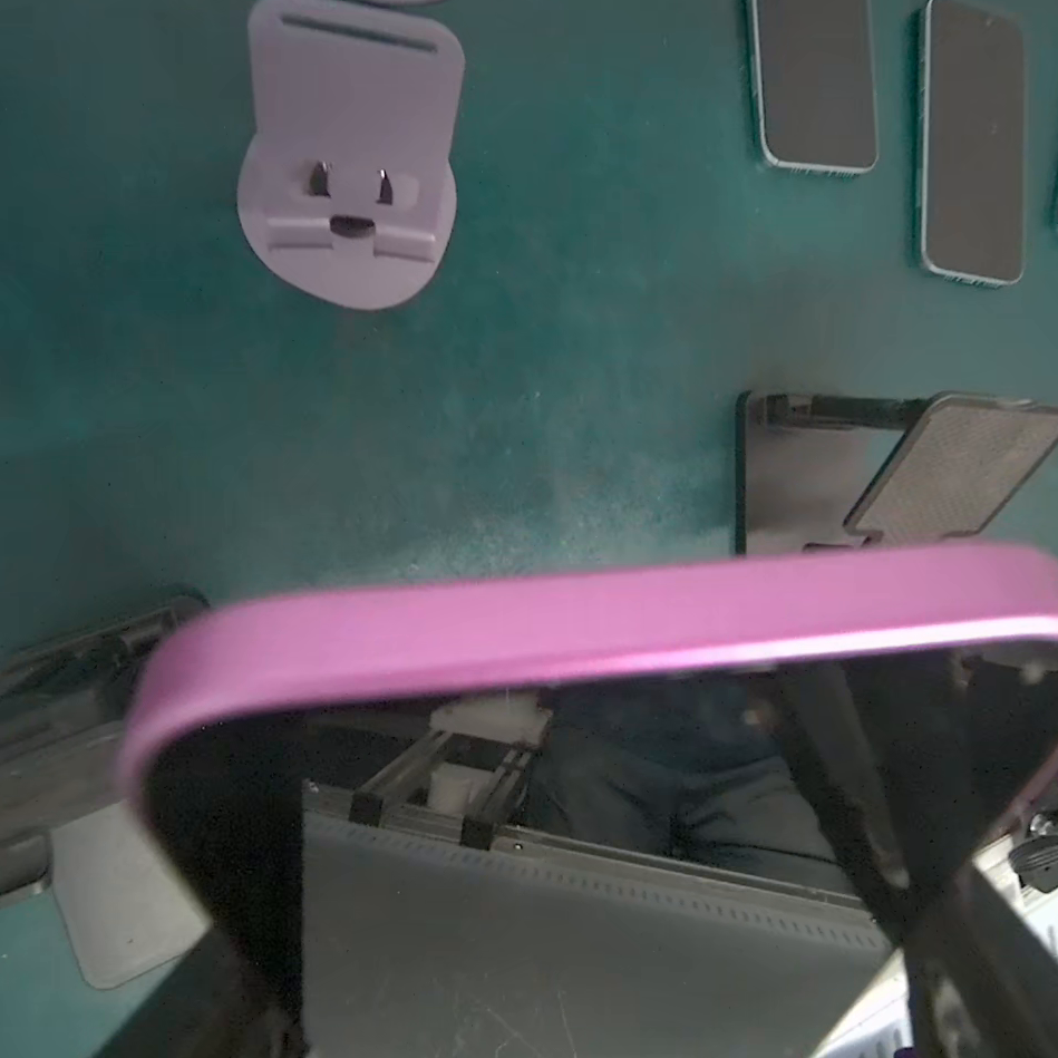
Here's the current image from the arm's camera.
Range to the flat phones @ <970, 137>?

approx. 41.6 cm

